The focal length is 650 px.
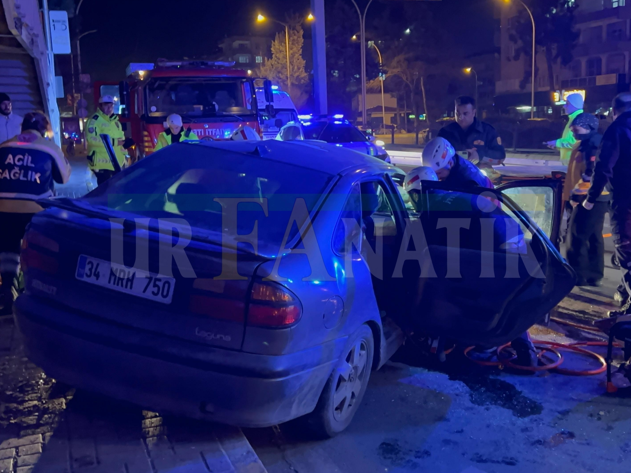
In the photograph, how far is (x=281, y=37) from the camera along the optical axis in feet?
183

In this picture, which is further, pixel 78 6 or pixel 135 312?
pixel 78 6

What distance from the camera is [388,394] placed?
4168mm

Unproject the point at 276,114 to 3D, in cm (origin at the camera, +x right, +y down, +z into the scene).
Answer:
(-99, -311, 1661)

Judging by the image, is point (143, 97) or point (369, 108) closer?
point (143, 97)

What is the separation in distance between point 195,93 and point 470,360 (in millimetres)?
8994

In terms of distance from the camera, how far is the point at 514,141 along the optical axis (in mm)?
36154

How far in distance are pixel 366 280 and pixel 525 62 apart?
57965 mm

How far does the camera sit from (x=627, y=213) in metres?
5.49

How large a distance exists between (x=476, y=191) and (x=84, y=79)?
4046 centimetres

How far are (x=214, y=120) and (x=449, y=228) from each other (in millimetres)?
8531

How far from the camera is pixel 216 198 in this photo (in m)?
3.63

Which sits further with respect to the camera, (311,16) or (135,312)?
(311,16)

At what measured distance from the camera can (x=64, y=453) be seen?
9.94 feet

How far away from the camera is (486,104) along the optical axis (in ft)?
185

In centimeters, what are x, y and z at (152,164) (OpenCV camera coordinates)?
(-98, -43, 394)

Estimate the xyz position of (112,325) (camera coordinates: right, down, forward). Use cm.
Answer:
(-94, 41, 304)

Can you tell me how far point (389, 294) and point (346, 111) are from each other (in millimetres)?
56077

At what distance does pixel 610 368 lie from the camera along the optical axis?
4.21m

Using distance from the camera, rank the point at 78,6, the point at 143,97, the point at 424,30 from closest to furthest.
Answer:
the point at 143,97
the point at 78,6
the point at 424,30

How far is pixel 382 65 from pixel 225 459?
54116mm

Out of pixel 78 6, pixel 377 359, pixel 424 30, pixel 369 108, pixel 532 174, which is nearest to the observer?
pixel 377 359

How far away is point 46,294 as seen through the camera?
10.7ft
